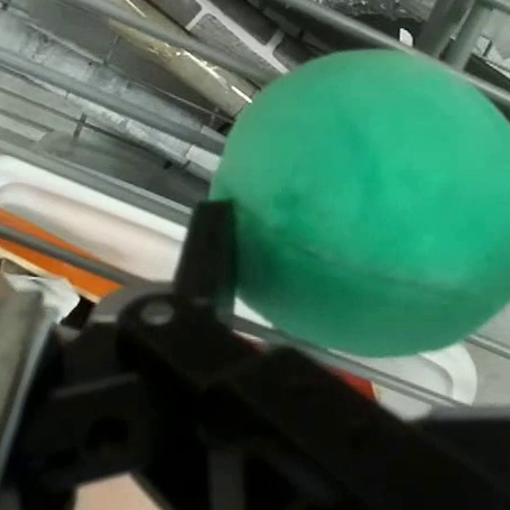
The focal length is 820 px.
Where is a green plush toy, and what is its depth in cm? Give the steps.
Position in the image: (377, 177)
Opposite edges: (337, 54), (421, 351)
Apparent size = √((421 - 337)² + (351 - 54)²) = 309 px
True size ≈ 6.5 cm
Depth = focal length × true size / apparent size = 820 × 6.5 / 309 = 17.2 cm
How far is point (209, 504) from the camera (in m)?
0.105
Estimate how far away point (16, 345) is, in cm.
10.6
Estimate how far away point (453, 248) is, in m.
0.160
